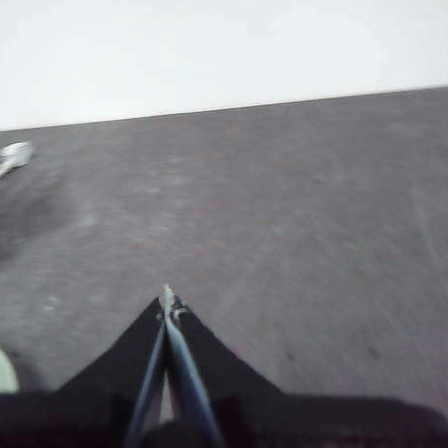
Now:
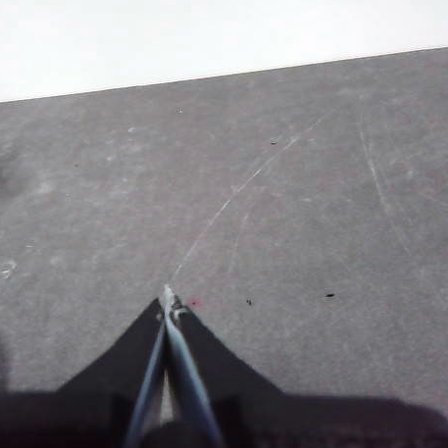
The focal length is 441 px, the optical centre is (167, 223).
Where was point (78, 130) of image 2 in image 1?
[122, 160]
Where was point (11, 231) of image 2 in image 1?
[54, 265]
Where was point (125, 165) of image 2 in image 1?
[166, 199]
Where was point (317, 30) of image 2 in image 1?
[364, 61]
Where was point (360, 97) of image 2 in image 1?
[409, 132]
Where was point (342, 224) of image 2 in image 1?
[388, 275]
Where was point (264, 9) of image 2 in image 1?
[310, 40]
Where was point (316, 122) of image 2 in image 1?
[362, 158]
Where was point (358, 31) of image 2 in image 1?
[408, 62]
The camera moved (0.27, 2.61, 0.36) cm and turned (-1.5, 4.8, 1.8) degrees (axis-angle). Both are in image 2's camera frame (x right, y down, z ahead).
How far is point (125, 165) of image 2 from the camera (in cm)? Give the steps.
Same point in image 1: (166, 199)
Lens distortion: small
Without the rotation = (166, 199) rotated by (1.5, -4.8, -1.8) degrees = (128, 188)
Shift in y = 188 − 165 = 23 px
Pixels from centre = 188 − 223 = -35 px
Depth = (focal length × move down − pixels from centre × move ahead) ÷ shift = (441 × 2.61 − (-35) × 0.36) ÷ 23 = (1151.01 − (-12.6)) ÷ 23 = 1163.61 ÷ 23 = 50.6 cm
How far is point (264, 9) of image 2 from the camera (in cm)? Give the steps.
Same point in image 1: (310, 40)
Lens distortion: small
Without the rotation = (310, 40) rotated by (1.5, -4.8, -1.8) degrees = (266, 27)
Shift in y = 27 − 9 = 18 px
Pixels from centre = 27 − 223 = -196 px
Depth = (focal length × move down − pixels from centre × move ahead) ÷ shift = (441 × 2.61 − (-196) × 0.36) ÷ 18 = (1151.01 − (-70.56)) ÷ 18 = 1221.57 ÷ 18 = 67.9 cm
